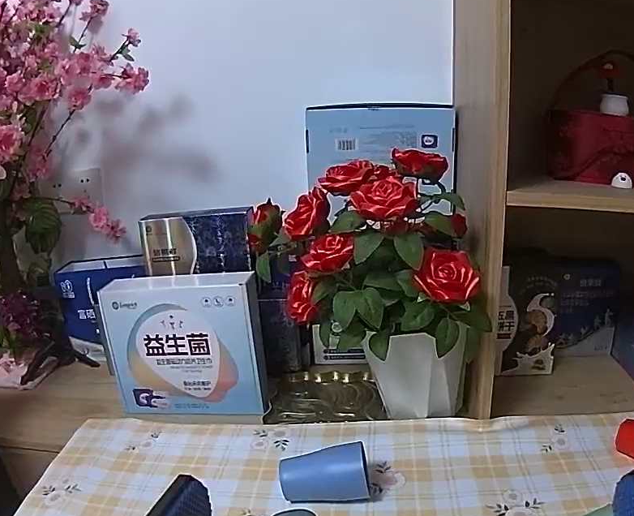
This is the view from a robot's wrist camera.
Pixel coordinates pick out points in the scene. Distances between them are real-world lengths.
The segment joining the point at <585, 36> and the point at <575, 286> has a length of 520 millimeters.
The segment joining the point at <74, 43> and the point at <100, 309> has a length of 635 millimeters.
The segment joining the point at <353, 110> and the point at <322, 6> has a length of 254 millimeters.
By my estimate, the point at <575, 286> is 905 millimeters from the camera.
